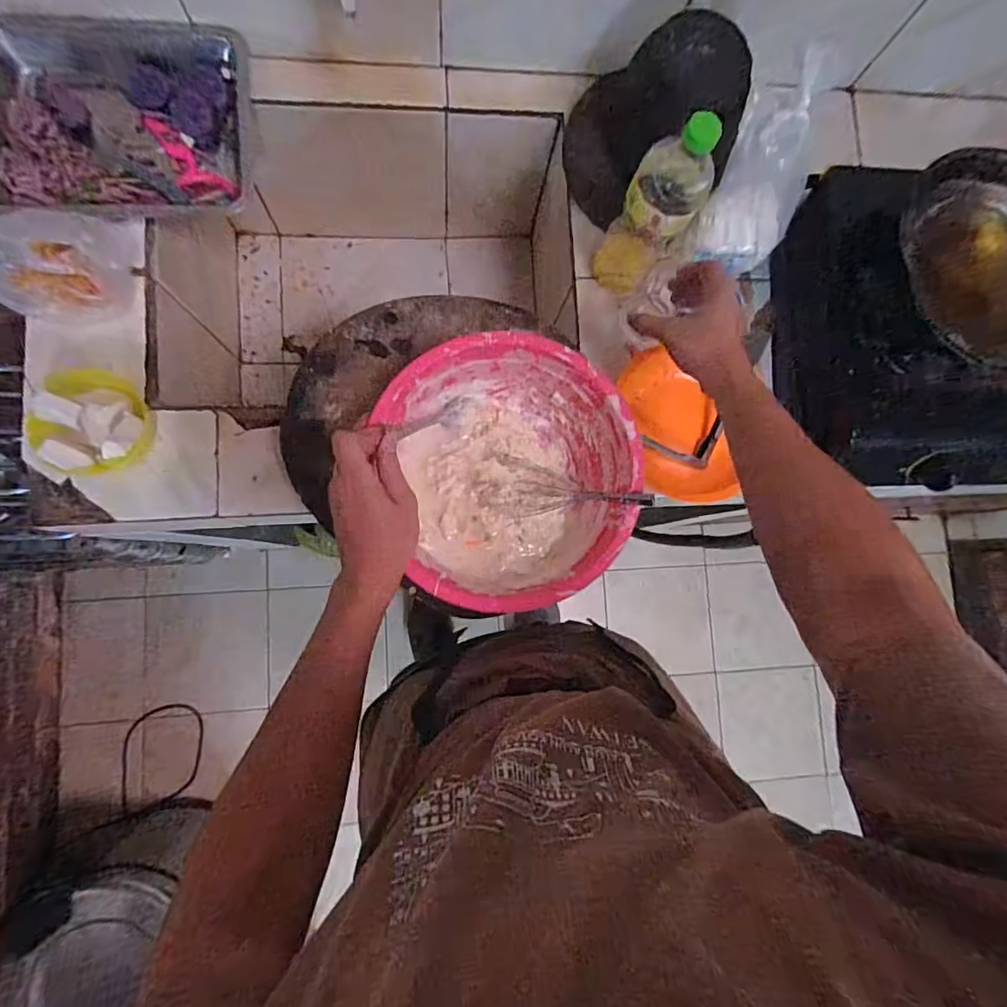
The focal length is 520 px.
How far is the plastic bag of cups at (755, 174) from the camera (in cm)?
57.1
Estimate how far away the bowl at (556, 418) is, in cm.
54.4
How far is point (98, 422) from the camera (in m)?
0.533
